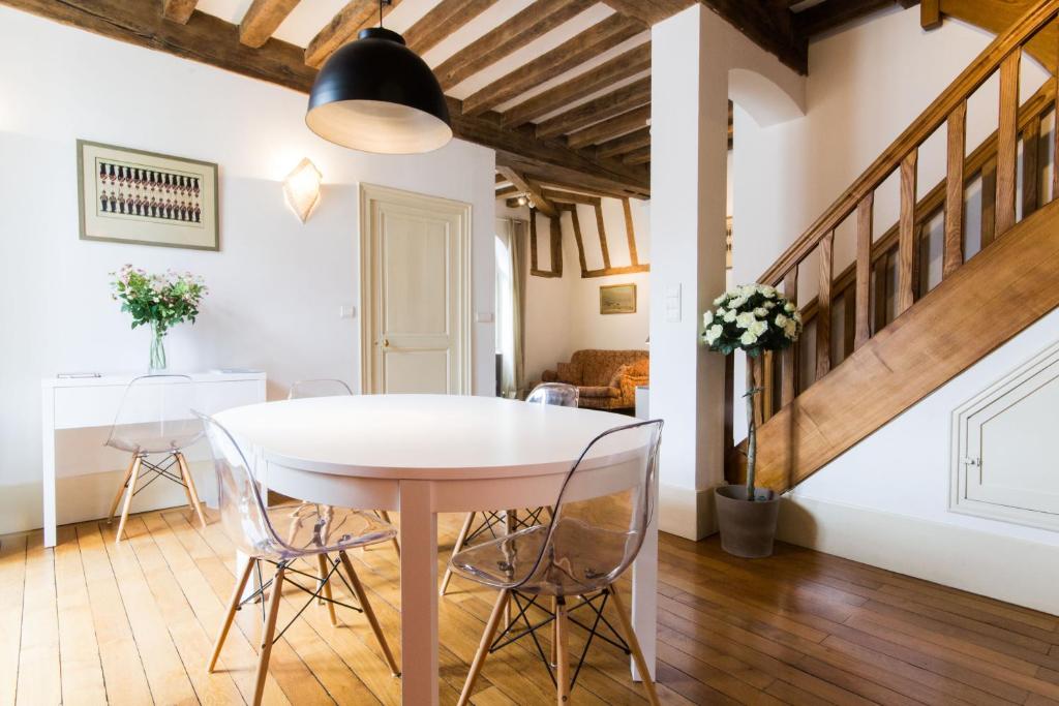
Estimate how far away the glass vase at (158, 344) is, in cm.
316.0
